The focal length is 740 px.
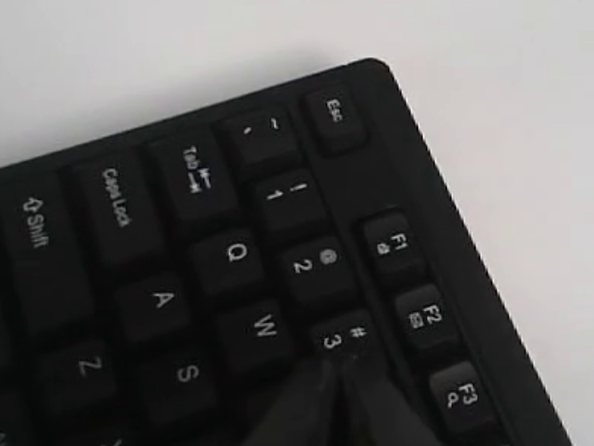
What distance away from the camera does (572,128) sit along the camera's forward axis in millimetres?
215

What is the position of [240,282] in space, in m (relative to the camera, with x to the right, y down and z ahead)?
(-0.013, 0.014, 0.173)

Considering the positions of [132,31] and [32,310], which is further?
[132,31]

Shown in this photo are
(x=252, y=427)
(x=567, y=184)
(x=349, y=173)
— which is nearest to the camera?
(x=252, y=427)

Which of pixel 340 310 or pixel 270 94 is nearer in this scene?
pixel 340 310

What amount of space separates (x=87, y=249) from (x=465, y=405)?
0.093 m

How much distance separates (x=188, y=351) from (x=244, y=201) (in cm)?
3.9

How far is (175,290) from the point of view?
0.563 ft

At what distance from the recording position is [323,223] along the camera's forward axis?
7.07 inches

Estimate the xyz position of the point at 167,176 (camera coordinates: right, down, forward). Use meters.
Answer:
(-0.031, -0.011, 0.183)

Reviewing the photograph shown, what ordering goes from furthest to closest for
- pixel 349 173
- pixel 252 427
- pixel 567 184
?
pixel 567 184
pixel 349 173
pixel 252 427

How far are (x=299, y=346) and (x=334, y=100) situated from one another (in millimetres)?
65

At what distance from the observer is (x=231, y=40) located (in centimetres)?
22.1

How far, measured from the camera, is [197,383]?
16.3 cm

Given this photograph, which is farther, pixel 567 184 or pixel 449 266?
pixel 567 184

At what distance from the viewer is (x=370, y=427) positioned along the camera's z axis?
0.091m

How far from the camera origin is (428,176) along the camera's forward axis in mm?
187

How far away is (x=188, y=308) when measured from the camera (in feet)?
0.560

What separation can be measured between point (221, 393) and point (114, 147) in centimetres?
6.8

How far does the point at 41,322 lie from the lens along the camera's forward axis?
16.8 centimetres

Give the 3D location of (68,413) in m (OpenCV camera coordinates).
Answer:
(-0.048, 0.041, 0.161)

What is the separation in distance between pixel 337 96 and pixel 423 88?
3.6 cm

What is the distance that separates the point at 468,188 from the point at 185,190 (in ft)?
0.258
